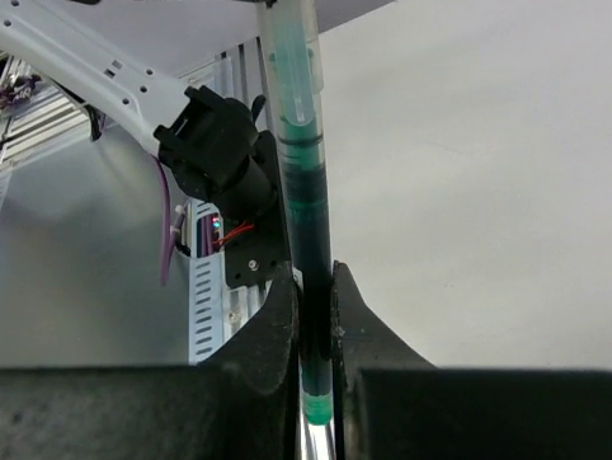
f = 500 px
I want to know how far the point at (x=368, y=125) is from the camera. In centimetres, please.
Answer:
55.4 centimetres from the camera.
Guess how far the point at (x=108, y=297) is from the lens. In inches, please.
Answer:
Looks like 22.9 inches.
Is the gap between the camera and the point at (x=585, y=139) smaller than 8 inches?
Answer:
no
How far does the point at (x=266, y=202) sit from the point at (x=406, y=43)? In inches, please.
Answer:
That's roughly 10.6 inches.
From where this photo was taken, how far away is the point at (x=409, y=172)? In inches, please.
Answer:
It's roughly 19.6 inches from the lens.
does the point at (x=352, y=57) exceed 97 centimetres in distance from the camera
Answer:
no
